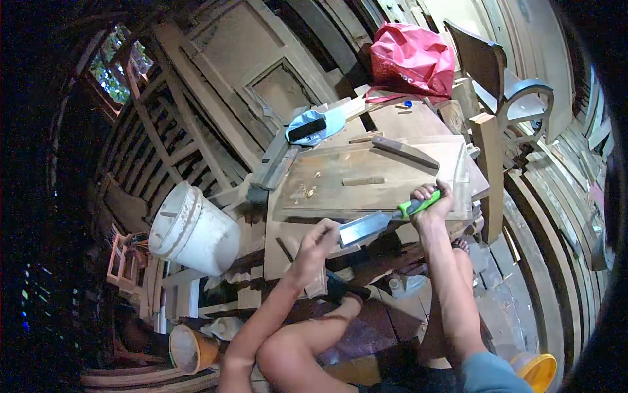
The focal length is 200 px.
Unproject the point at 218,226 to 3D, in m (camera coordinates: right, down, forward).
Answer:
(-0.329, 0.089, 0.659)

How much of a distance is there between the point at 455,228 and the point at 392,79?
1.976ft

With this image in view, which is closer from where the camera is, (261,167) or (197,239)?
(197,239)

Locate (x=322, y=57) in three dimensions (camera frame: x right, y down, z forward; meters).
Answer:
(0.065, -0.860, 0.986)

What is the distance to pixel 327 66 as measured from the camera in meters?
1.017

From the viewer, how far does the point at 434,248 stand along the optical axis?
303 millimetres

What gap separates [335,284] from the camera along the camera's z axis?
0.625 metres

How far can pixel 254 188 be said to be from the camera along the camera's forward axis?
0.814 m

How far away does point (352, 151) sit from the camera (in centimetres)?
61.8

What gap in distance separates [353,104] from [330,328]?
0.799 metres

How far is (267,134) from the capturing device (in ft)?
3.218

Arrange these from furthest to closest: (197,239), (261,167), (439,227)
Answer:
(261,167) → (197,239) → (439,227)

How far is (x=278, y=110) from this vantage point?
993mm

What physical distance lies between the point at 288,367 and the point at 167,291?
3.933 ft

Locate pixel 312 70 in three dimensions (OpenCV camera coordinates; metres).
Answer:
(0.007, -0.650, 0.854)

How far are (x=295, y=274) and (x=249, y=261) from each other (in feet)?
1.481

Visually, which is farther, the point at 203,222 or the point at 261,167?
the point at 261,167

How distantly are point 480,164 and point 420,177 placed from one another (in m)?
0.465

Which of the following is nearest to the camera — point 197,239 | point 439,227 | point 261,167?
point 439,227

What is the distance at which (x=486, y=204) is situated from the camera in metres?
0.646

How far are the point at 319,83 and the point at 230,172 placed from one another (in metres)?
0.743

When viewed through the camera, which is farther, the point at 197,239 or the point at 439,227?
the point at 197,239

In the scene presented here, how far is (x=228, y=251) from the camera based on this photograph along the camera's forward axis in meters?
0.692
